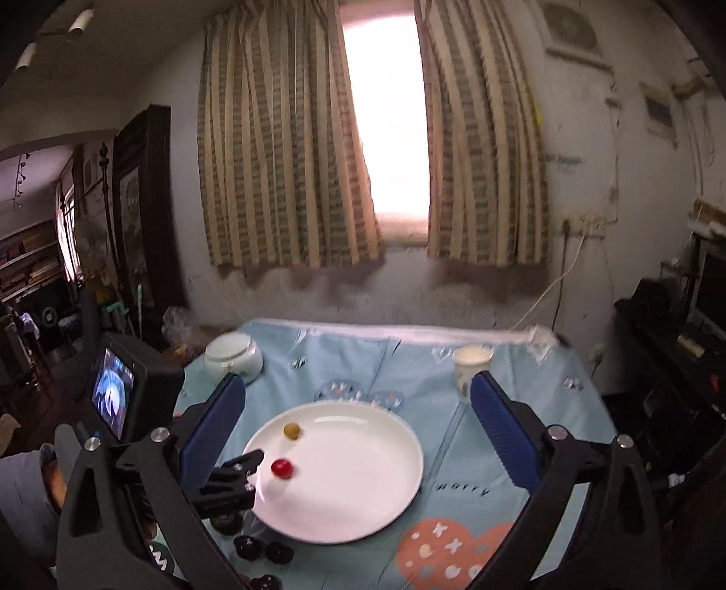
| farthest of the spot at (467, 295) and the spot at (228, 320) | spot at (228, 320) |
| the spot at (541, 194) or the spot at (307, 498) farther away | spot at (541, 194) |
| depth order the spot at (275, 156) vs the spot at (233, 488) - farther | spot at (275, 156) |
